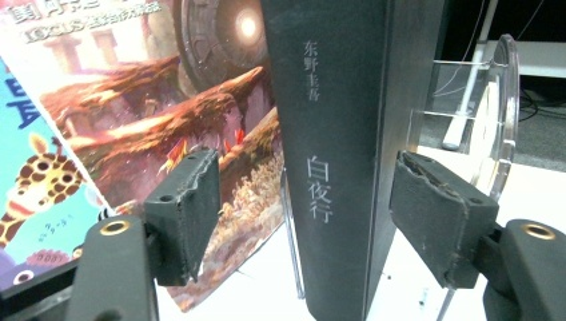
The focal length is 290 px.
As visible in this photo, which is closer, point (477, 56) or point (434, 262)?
point (434, 262)

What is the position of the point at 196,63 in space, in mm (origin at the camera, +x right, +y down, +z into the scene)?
(-49, -55, 166)

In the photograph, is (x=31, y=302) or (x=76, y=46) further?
(x=76, y=46)

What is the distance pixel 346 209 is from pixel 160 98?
0.111 metres

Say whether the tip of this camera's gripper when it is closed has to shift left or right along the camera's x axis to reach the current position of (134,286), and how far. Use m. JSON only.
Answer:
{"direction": "left", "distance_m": 0.034}

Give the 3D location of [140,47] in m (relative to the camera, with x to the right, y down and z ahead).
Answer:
(-0.069, -0.055, 0.142)

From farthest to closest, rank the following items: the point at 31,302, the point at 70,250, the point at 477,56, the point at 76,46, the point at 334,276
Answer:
1. the point at 477,56
2. the point at 70,250
3. the point at 334,276
4. the point at 76,46
5. the point at 31,302

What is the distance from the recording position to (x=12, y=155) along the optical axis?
0.159m

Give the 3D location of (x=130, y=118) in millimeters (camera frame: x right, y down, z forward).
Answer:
(-76, -21, 145)

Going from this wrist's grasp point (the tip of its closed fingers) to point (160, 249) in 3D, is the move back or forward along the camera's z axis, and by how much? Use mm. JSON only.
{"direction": "back", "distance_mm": 41}

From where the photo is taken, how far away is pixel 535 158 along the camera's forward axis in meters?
1.281

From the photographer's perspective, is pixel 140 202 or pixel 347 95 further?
pixel 140 202

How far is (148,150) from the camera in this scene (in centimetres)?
15.6

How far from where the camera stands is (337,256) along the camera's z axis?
140 millimetres

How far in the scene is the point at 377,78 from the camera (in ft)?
0.297

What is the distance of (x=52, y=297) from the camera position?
0.203 feet

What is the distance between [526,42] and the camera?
135.6 centimetres

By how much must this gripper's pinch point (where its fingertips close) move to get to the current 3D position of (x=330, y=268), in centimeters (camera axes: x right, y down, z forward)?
(1.6, 4.9, 3.6)

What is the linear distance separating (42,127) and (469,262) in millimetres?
213

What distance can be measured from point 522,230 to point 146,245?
8.0 centimetres

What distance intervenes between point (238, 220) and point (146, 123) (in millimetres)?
100

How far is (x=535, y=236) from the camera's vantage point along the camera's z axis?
61 millimetres

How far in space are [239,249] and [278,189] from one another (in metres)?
0.057

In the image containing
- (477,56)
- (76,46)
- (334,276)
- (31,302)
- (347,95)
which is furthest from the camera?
(477,56)

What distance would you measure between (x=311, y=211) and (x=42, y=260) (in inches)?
6.85

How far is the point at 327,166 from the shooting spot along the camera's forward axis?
114 mm

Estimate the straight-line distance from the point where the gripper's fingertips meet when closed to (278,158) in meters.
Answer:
0.124
